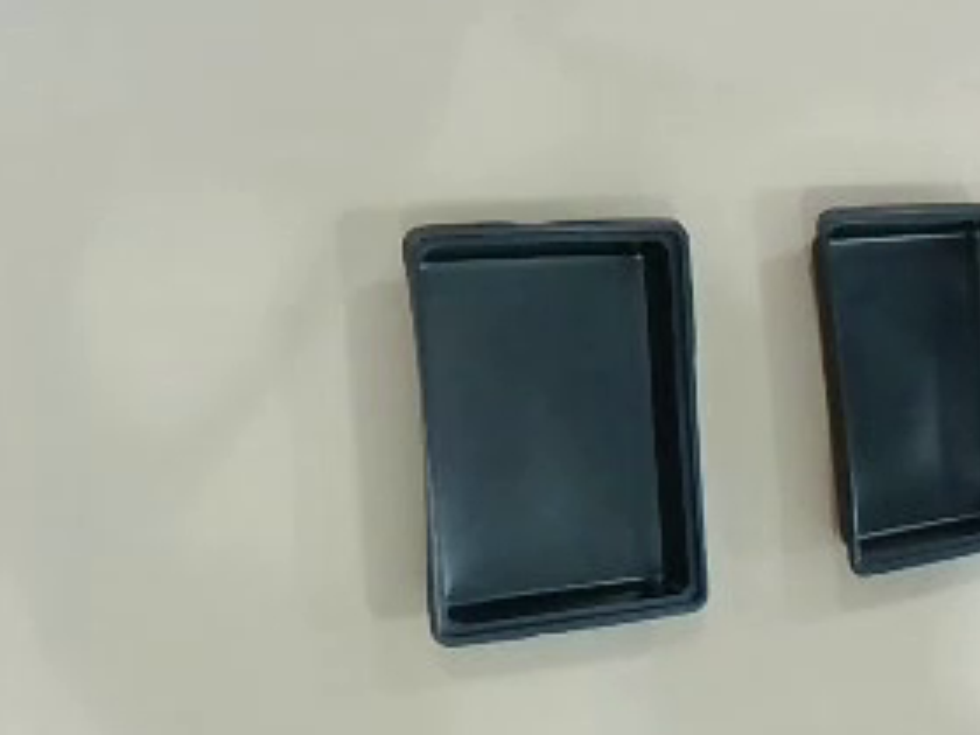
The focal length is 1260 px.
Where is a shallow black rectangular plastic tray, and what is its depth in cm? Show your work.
Pixel: (551, 327)
Opposite edges: (545, 226), (568, 628)
Span in the image = √((568 - 545)² + (628 - 226)²) = 403 px
Actual span ≈ 18.8 cm
Distance = focal length · actual span / span in the image = 1260 · 18.8 / 403 = 58.8 cm
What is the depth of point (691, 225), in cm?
62.1
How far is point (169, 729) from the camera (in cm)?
56.1
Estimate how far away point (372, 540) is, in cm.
58.5
